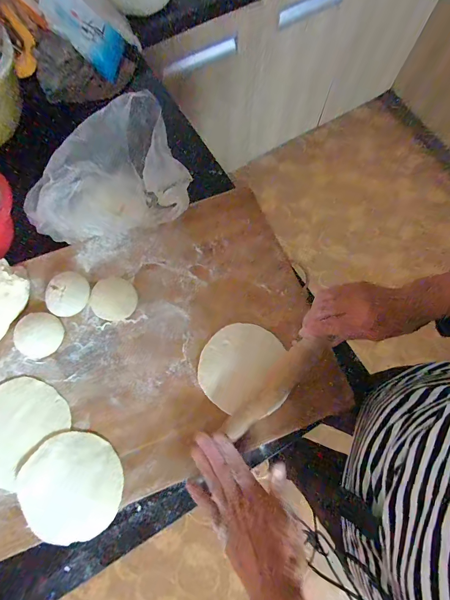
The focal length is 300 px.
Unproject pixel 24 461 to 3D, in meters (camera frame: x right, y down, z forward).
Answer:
(-0.272, 0.219, 0.403)

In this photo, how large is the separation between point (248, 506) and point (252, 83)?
44.84 inches

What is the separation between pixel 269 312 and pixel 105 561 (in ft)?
1.33

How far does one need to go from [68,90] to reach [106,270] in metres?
0.41

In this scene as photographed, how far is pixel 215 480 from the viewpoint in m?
0.36

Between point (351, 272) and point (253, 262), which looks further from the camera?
point (253, 262)

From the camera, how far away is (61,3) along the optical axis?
0.54m

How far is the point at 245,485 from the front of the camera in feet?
1.15

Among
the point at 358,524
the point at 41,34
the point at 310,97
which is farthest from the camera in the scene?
the point at 310,97

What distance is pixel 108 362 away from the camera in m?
0.44

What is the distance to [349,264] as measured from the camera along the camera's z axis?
42.9 centimetres

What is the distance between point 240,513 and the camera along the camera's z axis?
1.111 ft

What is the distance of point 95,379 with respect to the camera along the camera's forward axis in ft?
1.42

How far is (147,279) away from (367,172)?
0.35m

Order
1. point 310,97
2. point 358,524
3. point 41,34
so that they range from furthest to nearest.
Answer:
point 310,97 > point 41,34 > point 358,524

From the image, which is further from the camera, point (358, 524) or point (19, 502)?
point (19, 502)

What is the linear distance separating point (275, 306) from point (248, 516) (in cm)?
27.1

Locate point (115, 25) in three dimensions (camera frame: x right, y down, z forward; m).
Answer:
(-0.222, -0.558, 0.604)

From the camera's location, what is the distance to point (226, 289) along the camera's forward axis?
472 millimetres

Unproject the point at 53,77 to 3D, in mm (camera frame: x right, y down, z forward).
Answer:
(-341, -440, 588)

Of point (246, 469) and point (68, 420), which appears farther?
point (68, 420)

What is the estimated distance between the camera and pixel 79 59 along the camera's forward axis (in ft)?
1.92

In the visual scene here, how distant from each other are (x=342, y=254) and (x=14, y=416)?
0.53 meters
